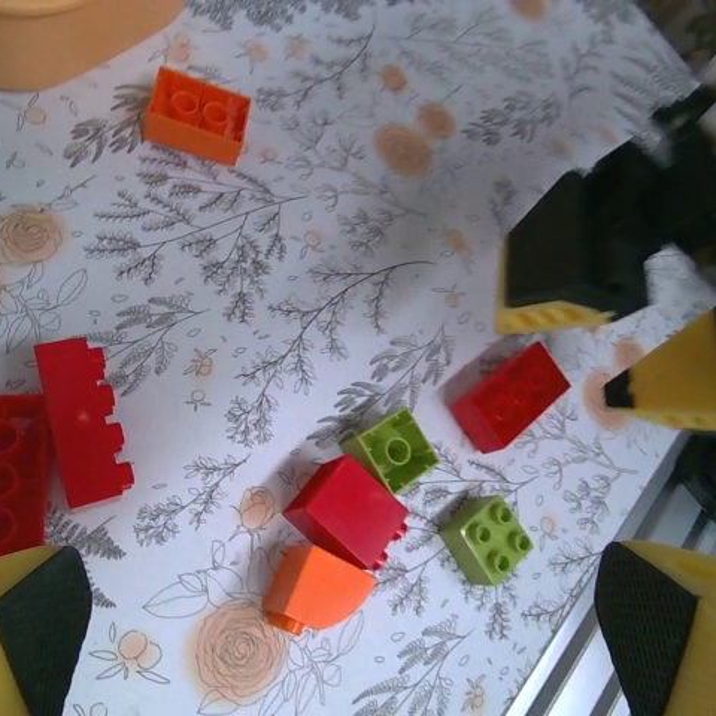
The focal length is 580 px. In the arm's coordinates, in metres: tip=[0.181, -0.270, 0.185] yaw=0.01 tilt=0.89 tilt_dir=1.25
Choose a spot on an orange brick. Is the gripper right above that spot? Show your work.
Orange brick: pixel (196, 114)
Spot straight below the gripper: (186, 582)
Error right in the picture ≈ -0.017 m
Error up in the picture ≈ 0.219 m
Picture right, in the arm's axes = (cos(yaw), sin(yaw)) = (cos(0.01), sin(0.01)) = (1.000, 0.010)
Picture up, in the arm's axes = (-sin(yaw), cos(yaw)) = (-0.010, 1.000)
Move = error right * picture right + error up * picture up = -0.017 * (1.000, 0.010) + 0.219 * (-0.010, 1.000) = (-0.019, 0.219) m
Goal = tip + move = (0.181, -0.270) + (-0.019, 0.219) = (0.162, -0.051) m
Distance to move = sqrt((-0.019)^2 + 0.219^2) = 0.220 m
Lined up (within 0.02 m)? 0.220 >= 0.02, so no
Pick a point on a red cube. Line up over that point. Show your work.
Red cube: pixel (346, 510)
Spot straight below the gripper: (186, 582)
Error right in the picture ≈ 0.059 m
Error up in the picture ≈ 0.027 m
Picture right, in the arm's axes = (cos(yaw), sin(yaw)) = (cos(0.01), sin(0.01)) = (1.000, 0.010)
Picture up, in the arm's axes = (-sin(yaw), cos(yaw)) = (-0.010, 1.000)
Move = error right * picture right + error up * picture up = 0.059 * (1.000, 0.010) + 0.027 * (-0.010, 1.000) = (0.059, 0.028) m
Goal = tip + move = (0.181, -0.270) + (0.059, 0.028) = (0.240, -0.242) m
Distance to move = sqrt(0.059^2 + 0.028^2) = 0.065 m
Lined up before moving (within 0.02 m)? 0.065 >= 0.02, so no
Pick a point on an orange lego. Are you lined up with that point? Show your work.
Orange lego: pixel (318, 586)
Spot straight below the gripper: (186, 582)
Error right in the picture ≈ 0.048 m
Error up in the picture ≈ -0.001 m
Picture right, in the arm's axes = (cos(yaw), sin(yaw)) = (cos(0.01), sin(0.01)) = (1.000, 0.010)
Picture up, in the arm's axes = (-sin(yaw), cos(yaw)) = (-0.010, 1.000)
Move = error right * picture right + error up * picture up = 0.048 * (1.000, 0.010) + (-0.001) * (-0.010, 1.000) = (0.048, -0.001) m
Goal = tip + move = (0.181, -0.270) + (0.048, -0.001) = (0.229, -0.271) m
Distance to move = sqrt(0.048^2 + (-0.001)^2) = 0.048 m
Lined up (within 0.02 m)? 0.048 >= 0.02, so no
